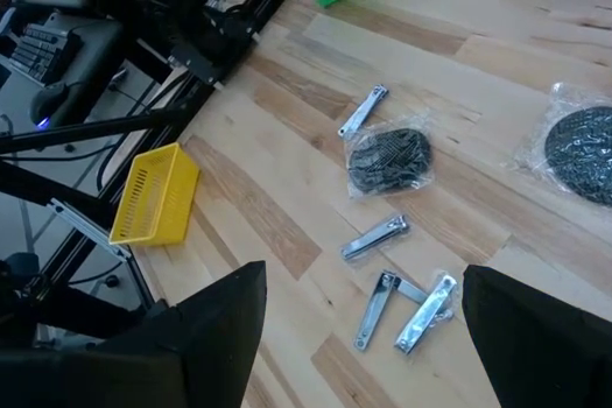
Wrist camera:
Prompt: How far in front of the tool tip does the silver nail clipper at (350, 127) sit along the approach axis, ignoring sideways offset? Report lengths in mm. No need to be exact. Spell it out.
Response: three hundred seventy-six millimetres

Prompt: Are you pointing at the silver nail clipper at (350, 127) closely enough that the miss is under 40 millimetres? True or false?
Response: true

